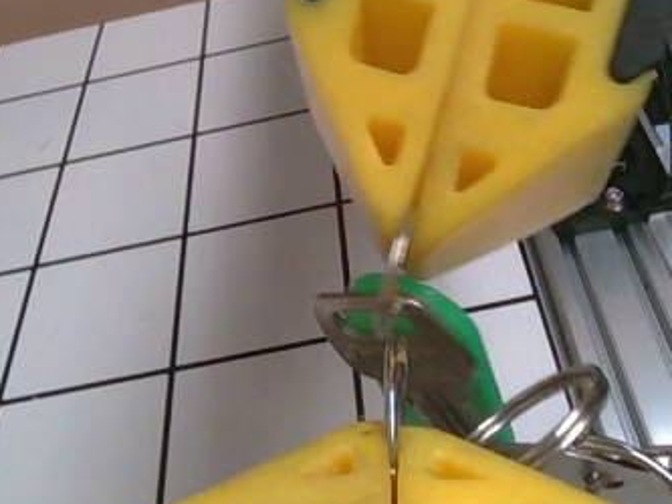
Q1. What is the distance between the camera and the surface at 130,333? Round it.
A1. About 47 cm.

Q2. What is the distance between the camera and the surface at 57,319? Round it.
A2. About 49 cm.

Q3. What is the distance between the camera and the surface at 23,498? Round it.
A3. About 41 cm.

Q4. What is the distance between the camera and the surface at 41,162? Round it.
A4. About 60 cm.

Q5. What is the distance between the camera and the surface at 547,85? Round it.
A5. About 11 cm.

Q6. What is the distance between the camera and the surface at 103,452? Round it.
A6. About 42 cm.

